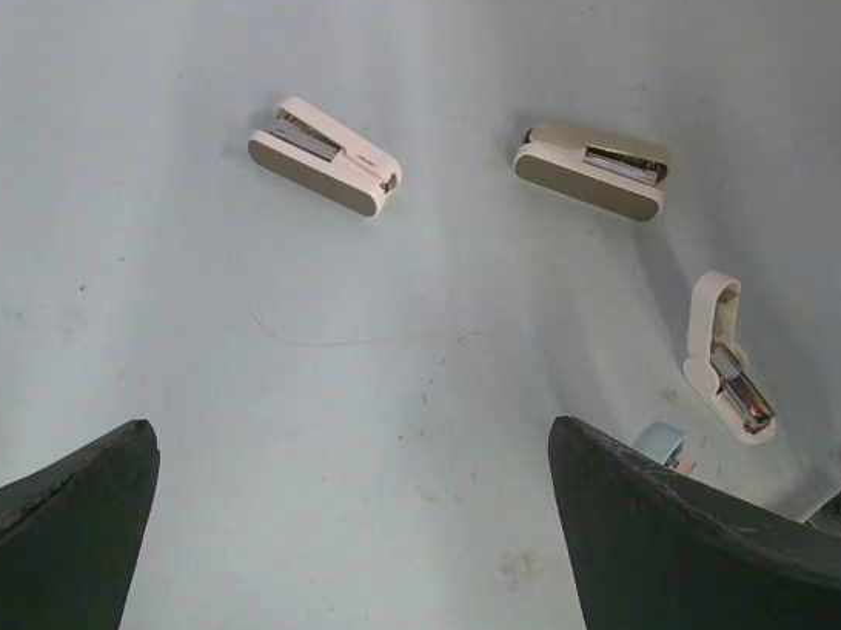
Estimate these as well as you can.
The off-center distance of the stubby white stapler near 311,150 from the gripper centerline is 3.2 centimeters to the left.
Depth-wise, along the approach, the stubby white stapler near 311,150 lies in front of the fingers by 31.4 centimeters.
